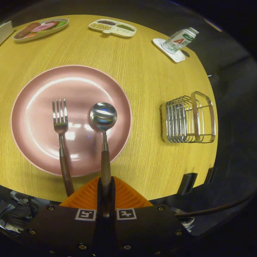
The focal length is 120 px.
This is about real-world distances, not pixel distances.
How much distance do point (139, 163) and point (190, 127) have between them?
0.630 ft

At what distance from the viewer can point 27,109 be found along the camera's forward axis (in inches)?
5.47

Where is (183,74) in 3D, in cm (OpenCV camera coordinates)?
(20.8, -21.9, 33.7)

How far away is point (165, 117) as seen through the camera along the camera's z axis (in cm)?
24.7

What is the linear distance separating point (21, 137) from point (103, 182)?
15.5cm

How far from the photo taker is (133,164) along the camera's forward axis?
0.751 ft

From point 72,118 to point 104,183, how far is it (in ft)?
0.431

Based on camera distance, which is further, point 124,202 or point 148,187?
point 148,187

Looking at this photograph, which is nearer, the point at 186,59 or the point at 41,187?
the point at 41,187

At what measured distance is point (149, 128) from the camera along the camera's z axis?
0.251m

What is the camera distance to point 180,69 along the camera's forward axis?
0.339 metres

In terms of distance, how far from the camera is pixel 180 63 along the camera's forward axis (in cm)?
34.5

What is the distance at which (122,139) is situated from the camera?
0.195m

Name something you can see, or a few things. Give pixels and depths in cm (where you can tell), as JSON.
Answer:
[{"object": "wire cutlery holder", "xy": [188, 119]}, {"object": "spoon", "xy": [103, 117], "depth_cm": 17.8}, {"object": "white coaster", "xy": [176, 55], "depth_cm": 33.9}, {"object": "divided tray", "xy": [112, 27]}, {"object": "pink plate", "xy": [37, 117], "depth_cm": 15.1}, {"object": "fork", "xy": [61, 125], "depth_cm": 16.5}]

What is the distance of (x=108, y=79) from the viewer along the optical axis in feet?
0.605

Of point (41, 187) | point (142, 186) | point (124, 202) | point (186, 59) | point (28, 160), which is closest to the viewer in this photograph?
point (124, 202)

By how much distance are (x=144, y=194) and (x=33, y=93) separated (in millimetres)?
347

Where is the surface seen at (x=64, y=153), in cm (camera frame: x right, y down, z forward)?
(-9.5, 4.5, 15.0)
